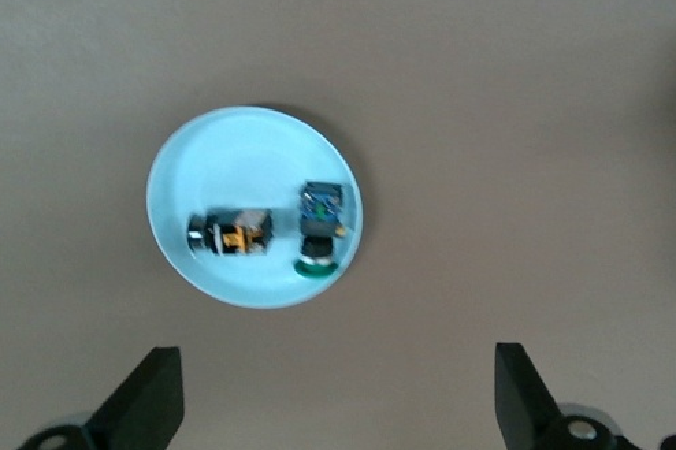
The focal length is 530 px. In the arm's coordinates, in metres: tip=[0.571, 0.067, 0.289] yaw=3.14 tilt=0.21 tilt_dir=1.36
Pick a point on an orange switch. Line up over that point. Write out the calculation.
Orange switch: pixel (236, 233)
Going straight down, the gripper lands at: (377, 126)
Offset right in the image ≈ -0.118 m
Offset up in the image ≈ -0.079 m
Image right, in the arm's axes = (cos(yaw), sin(yaw)) = (cos(3.14), sin(3.14)) = (-1.000, 0.002)
Image up, in the arm's axes = (-sin(yaw), cos(yaw)) = (-0.002, -1.000)
Move = offset right · image right + offset up · image up = -0.118 · (-1.000, 0.002) + (-0.079) · (-0.002, -1.000) = (0.118, 0.079) m
New position = tip + move = (0.571, 0.067) + (0.118, 0.079) = (0.689, 0.146) m
Distance to move = √(0.118² + 0.079²) = 0.142 m
Lined up before the move (within 0.02 m)? 0.142 ≥ 0.02, so no
